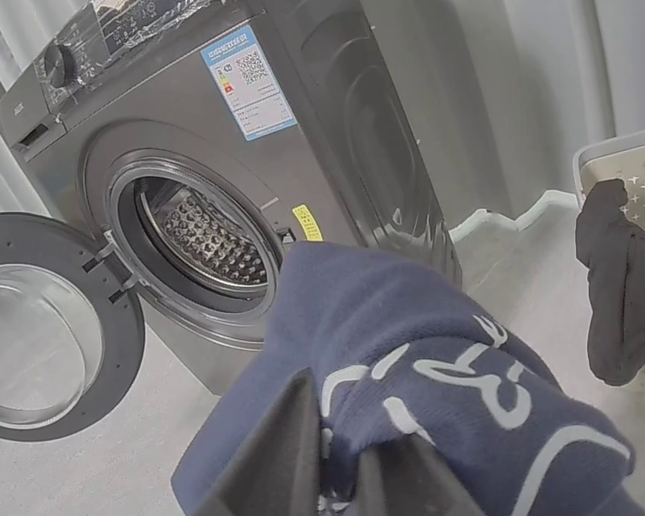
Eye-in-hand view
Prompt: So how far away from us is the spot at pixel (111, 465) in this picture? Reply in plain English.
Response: I'd estimate 95.8 centimetres.

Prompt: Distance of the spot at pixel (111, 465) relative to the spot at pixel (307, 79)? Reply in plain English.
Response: Somewhere around 111.7 centimetres.

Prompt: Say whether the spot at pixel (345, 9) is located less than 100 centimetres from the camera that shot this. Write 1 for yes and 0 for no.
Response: 1

